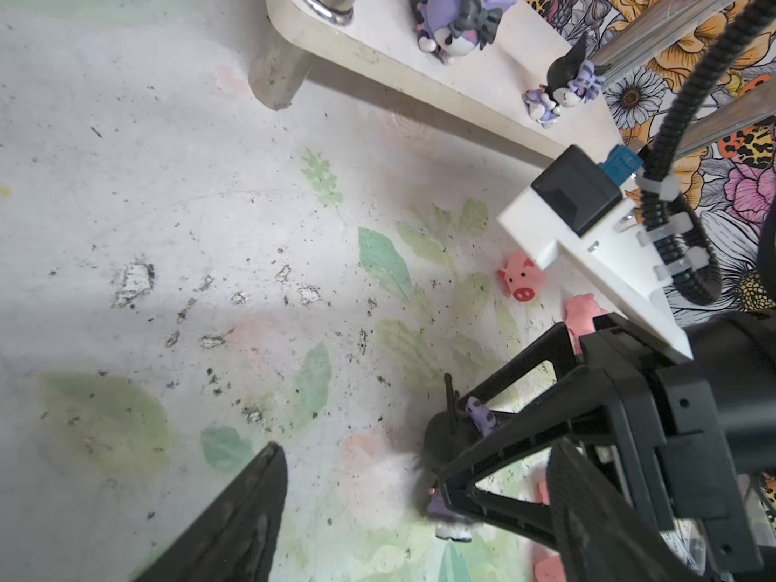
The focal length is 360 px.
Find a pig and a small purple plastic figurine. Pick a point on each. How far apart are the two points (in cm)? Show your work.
Pig: at (521, 274), depth ≈ 28.9 cm
Small purple plastic figurine: at (456, 18), depth ≈ 18.6 cm
Offset in the image plane ≈ 14.1 cm
Depth offset = 28.9 − 18.6 = 10.3 cm
Straight-line distance = √(offset in the image plane² + depth offset²) = √(14.1² + 10.3²) = 17.5 cm
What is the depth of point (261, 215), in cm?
18.0
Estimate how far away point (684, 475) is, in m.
0.120
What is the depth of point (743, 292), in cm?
63.0
